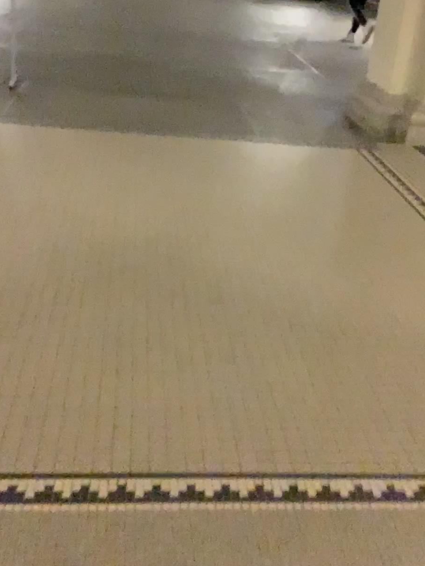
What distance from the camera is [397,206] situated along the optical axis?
3.80 m

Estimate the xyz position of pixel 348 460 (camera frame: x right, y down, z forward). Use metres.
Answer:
(0.34, 0.44, 1.93)

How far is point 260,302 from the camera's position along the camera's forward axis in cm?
269

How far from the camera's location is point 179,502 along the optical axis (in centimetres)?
174

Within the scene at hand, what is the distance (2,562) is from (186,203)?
85.7 inches

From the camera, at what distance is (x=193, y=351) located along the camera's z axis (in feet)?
7.70

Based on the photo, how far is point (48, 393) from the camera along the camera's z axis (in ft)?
6.80

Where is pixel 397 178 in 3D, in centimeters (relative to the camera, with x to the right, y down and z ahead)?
(106, -59, 427)

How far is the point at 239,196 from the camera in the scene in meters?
3.67

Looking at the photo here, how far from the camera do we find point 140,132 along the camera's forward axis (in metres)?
4.52

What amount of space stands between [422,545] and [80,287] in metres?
1.45

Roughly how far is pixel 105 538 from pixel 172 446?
0.33m

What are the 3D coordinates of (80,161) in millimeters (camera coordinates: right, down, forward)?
(-683, -631, 3900)

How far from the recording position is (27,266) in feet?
9.03

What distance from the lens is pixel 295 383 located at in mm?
2232
